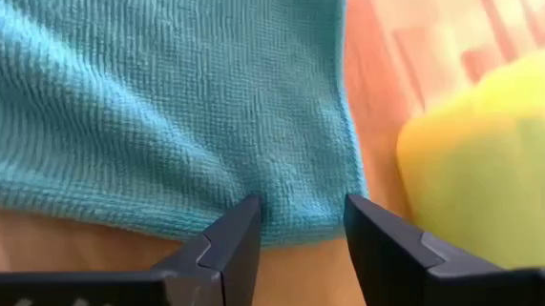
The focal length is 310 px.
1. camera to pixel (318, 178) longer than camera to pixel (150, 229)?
yes
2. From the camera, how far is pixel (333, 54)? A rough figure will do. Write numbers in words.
thirteen centimetres
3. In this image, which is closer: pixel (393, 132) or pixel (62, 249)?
pixel (62, 249)
